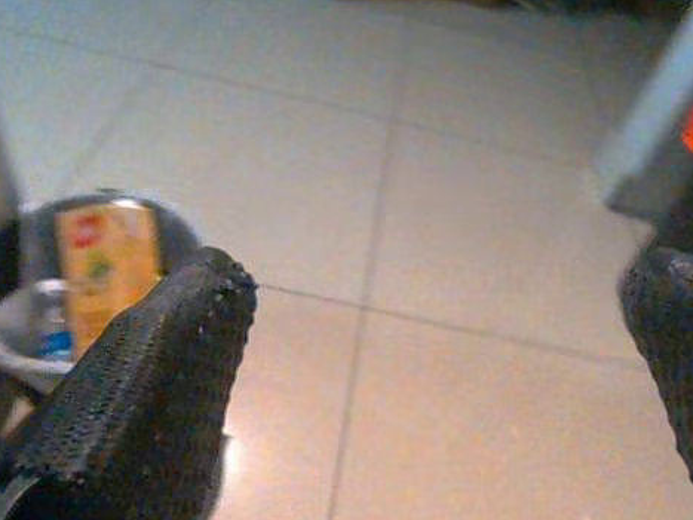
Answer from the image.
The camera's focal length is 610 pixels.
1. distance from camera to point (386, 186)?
Its depth is about 119.1 cm.
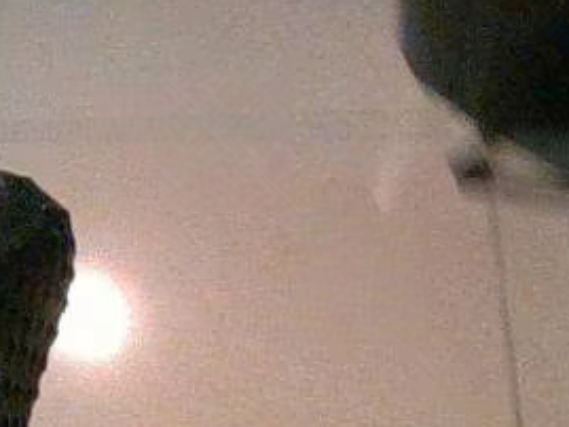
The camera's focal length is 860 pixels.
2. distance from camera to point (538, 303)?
Its depth is about 82.4 cm.
